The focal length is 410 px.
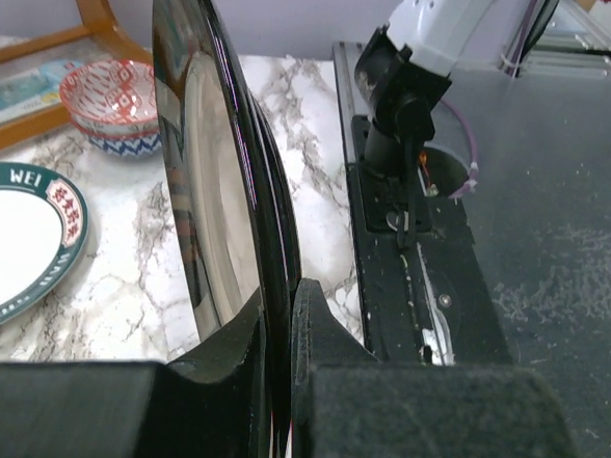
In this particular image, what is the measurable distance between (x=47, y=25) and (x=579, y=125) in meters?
0.806

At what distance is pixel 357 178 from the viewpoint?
0.472 m

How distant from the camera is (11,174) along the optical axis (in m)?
0.408

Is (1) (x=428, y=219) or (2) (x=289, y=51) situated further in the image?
(2) (x=289, y=51)

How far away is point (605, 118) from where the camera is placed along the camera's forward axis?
0.612 metres

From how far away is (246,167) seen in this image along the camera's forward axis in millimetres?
97

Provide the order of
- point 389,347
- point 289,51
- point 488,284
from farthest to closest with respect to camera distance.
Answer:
1. point 289,51
2. point 488,284
3. point 389,347

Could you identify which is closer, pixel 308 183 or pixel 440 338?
pixel 440 338

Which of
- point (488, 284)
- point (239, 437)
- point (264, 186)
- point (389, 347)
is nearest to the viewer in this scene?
point (239, 437)

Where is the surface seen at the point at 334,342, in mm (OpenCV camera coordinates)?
(6, 24, 87)

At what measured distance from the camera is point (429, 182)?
0.485 meters

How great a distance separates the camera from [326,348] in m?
0.084

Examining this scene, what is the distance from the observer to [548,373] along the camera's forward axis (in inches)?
13.29

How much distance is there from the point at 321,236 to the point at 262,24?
0.421 m

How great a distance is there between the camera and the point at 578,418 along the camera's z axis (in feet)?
1.033

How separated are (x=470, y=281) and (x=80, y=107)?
0.439m

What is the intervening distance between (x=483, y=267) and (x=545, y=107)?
0.359 meters

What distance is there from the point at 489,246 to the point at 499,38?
419 mm

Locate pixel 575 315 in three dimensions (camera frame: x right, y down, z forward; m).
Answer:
(0.255, 0.082, 0.378)

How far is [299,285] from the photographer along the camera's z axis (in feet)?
0.444

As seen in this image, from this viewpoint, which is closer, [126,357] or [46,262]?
[126,357]

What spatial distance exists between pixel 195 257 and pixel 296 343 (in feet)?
0.390

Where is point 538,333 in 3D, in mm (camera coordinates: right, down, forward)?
(211, 95, 362)
